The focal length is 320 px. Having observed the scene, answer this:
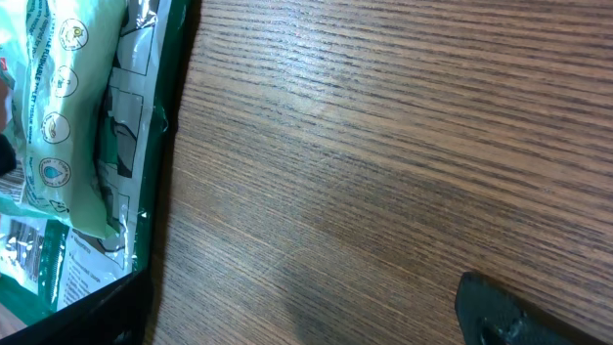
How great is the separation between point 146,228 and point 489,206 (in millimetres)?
147

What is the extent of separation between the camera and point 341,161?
0.11m

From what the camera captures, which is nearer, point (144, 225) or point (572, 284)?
point (572, 284)

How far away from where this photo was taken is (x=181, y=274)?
0.511ft

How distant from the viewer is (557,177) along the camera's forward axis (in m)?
0.09

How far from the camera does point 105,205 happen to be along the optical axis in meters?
0.16

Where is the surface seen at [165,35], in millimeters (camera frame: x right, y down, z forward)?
(-60, -58, 133)

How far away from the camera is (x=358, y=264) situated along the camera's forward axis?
11.3 cm

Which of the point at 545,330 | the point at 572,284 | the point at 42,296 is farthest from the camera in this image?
the point at 42,296

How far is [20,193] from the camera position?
0.494 feet

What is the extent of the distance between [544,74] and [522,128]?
0.050 feet

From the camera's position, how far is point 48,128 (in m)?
0.13

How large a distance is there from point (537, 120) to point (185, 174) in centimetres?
13.7

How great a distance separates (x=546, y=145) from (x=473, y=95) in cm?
2.3

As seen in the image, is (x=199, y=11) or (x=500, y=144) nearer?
(x=500, y=144)

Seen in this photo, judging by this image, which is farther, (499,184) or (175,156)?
(175,156)

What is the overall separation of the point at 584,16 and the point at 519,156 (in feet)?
0.12

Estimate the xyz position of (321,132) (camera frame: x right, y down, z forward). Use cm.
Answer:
(0.5, -1.5, 11.6)

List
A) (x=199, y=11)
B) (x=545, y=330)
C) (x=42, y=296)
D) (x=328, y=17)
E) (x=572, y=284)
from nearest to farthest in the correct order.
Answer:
1. (x=545, y=330)
2. (x=572, y=284)
3. (x=328, y=17)
4. (x=199, y=11)
5. (x=42, y=296)

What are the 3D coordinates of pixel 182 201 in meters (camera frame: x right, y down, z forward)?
(-0.060, 0.014, 0.152)

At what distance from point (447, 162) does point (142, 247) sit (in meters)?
0.14

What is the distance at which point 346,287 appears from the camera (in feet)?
0.38

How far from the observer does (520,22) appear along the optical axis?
0.282 feet
